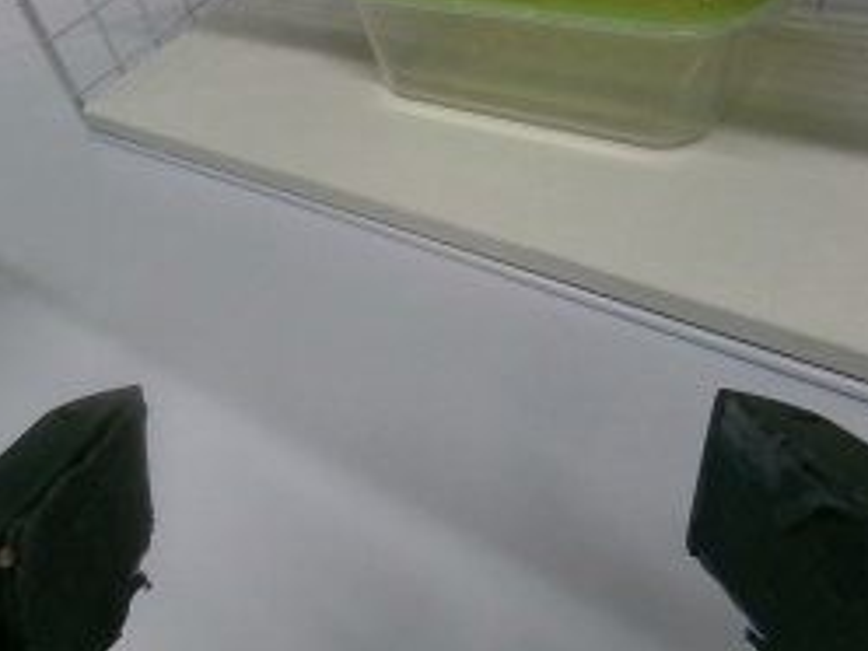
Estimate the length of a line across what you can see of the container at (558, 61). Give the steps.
Real size ≈ 12.3 cm
Opposite edges: (379, 64), (729, 64)
Apparent size = 729 − 379 = 350 px
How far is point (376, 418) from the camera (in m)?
0.22
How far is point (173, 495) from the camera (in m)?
0.22
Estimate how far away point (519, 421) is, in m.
0.21
